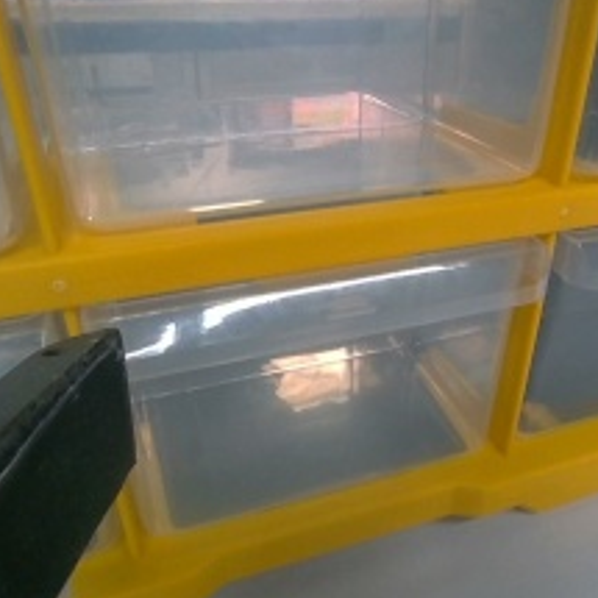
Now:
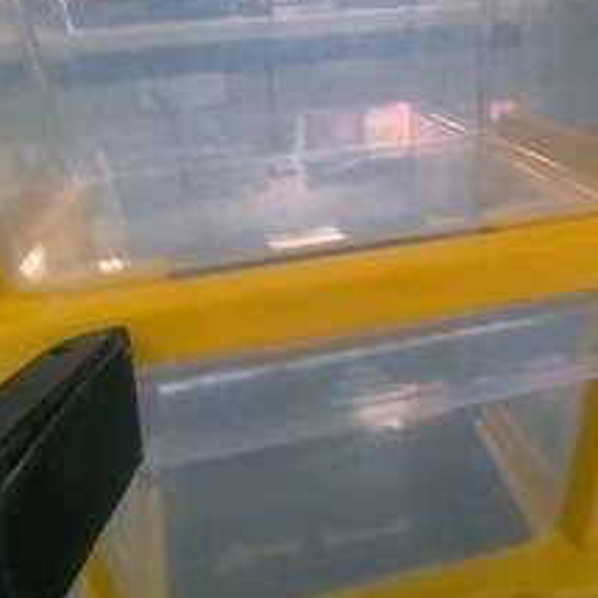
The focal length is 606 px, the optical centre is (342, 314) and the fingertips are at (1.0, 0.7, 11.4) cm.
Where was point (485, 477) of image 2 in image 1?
[428, 396]
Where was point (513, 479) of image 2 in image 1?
[450, 399]
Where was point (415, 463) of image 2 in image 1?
[368, 391]
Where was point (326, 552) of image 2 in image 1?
[298, 461]
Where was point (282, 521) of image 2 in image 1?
[262, 435]
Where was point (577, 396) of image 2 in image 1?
[503, 322]
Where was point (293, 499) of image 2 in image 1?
[272, 415]
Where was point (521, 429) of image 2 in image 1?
[454, 366]
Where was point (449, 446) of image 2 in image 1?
[395, 381]
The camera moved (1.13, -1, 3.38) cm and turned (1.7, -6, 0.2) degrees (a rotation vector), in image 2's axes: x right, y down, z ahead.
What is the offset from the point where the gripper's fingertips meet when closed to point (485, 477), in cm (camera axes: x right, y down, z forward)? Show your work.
Same point in image 1: (428, 396)
Lens distortion: small
Corrected for the turn = (428, 396) rotated by (-1.7, 6, -0.2) degrees = (495, 416)
Parallax in y = 416 - 477 = -61 px
Pixels from centre = 416 - 314 = 102 px
Depth = (focal length * move down - pixels from centre * move ahead) / parallax = (606 * (-1) - 102 * 3.38) / (-61) = (-606 - 344.76) / (-61) = -950.76 / (-61) = 15.6 cm
Right of the camera = (x - centre x) * depth / focal length = (485 - 342) * 15.6 / 606 = 3.7 cm
Down from the camera = (y - centre y) * depth / focal length = (477 - 314) * 15.6 / 606 = 4.2 cm
Offset = (right, down, depth) - fingertips = (3.7, 4.2, 15.6) - (1.0, 0.7, 11.4) = (2.7, 3.5, 4.2) cm
Between the fingers? no
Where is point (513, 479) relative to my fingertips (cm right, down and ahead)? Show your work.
Same point in image 1: (450, 399)
Lens distortion: small
Corrected for the turn = (450, 399) rotated by (-1.7, 6, -0.2) degrees = (518, 419)
Parallax in y = 419 - 479 = -60 px
Pixels from centre = 419 - 314 = 105 px
Depth = (focal length * move down - pixels from centre * move ahead) / parallax = (606 * (-1) - 105 * 3.38) / (-60) = (-606 - 354.9) / (-60) = -960.9 / (-60) = 16.0 cm
Right of the camera = (x - centre x) * depth / focal length = (513 - 342) * 16.0 / 606 = 4.5 cm
Down from the camera = (y - centre y) * depth / focal length = (479 - 314) * 16.0 / 606 = 4.4 cm
Offset = (right, down, depth) - fingertips = (4.5, 4.4, 16.0) - (1.0, 0.7, 11.4) = (3.5, 3.7, 4.6) cm
Between the fingers? no
